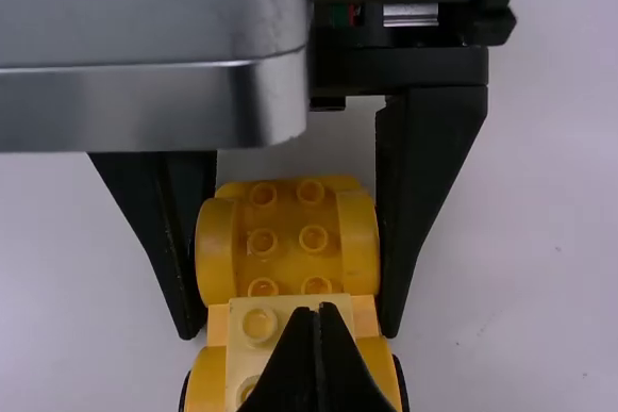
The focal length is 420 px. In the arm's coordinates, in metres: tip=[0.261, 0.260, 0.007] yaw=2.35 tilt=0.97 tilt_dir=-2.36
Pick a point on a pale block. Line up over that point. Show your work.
Pale block: pixel (249, 356)
Where the gripper would land: (317, 354)
Gap right in the picture ≈ -0.016 m
Gap up in the picture ≈ -0.004 m
Picture right, in the arm's axes = (cos(yaw), sin(yaw)) = (cos(2.35), sin(2.35)) = (-0.703, 0.711)
Picture up, in the arm's axes = (-sin(yaw), cos(yaw)) = (-0.711, -0.703)
Move = gap right * picture right + gap up * picture up = -0.016 * (-0.703, 0.711) + (-0.004) * (-0.711, -0.703) = (0.014, -0.009) m
New position = tip + move = (0.261, 0.260) + (0.014, -0.009) = (0.275, 0.251) m
Length of the move = sqrt(0.014^2 + (-0.009)^2) = 0.017 m
Lined up already (within 0.02 m)? 0.017 < 0.02, so yes
